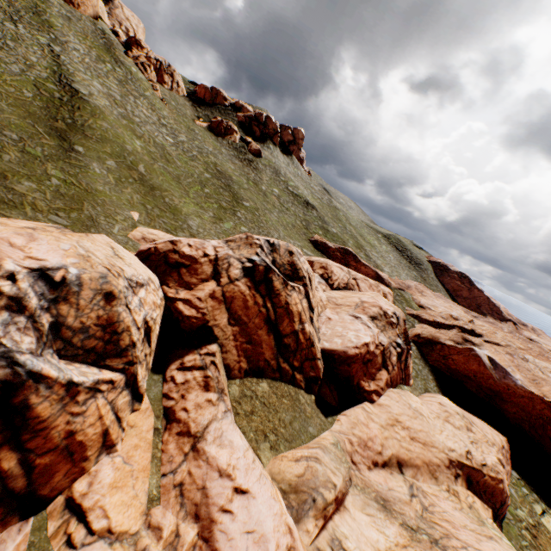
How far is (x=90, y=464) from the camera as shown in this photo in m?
11.5

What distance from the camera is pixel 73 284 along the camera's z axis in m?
11.5

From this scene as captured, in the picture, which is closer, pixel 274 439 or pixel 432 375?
pixel 274 439

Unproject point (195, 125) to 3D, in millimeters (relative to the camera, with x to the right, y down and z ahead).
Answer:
(-15239, -28748, 52719)

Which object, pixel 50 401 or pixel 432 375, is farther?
pixel 432 375

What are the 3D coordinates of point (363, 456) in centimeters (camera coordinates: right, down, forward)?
(637, 1308, 1989)

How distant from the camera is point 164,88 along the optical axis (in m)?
54.5

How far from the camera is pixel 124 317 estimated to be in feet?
43.0

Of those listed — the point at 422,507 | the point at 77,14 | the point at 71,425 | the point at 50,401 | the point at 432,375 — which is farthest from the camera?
the point at 77,14

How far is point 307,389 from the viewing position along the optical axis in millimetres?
22250

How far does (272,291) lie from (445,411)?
71.9 ft

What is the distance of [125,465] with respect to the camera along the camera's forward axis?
12352 millimetres

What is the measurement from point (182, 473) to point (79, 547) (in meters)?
4.18

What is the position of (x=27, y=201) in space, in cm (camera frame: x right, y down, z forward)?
(-1735, -516, 1931)

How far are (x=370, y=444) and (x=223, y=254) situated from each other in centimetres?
1807

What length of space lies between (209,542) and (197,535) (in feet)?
2.13

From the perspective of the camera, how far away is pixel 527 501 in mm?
27812

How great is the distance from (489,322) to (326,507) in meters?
66.3

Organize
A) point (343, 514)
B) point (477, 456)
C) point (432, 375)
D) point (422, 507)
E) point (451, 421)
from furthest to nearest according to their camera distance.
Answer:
point (432, 375)
point (451, 421)
point (477, 456)
point (422, 507)
point (343, 514)

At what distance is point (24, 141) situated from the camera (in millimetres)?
22547

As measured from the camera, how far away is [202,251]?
20.8 m

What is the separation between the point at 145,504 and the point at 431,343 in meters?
40.3

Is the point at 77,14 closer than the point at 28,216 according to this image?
No
